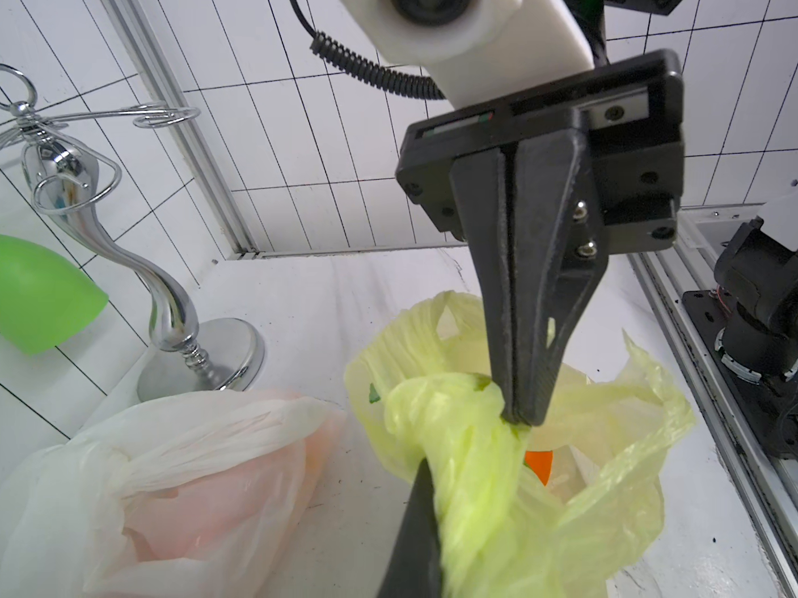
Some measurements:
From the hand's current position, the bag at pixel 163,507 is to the left.
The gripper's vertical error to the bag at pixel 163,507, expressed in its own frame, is 0.195 meters down.
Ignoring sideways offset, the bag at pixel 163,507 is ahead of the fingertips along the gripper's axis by 0.114 meters.
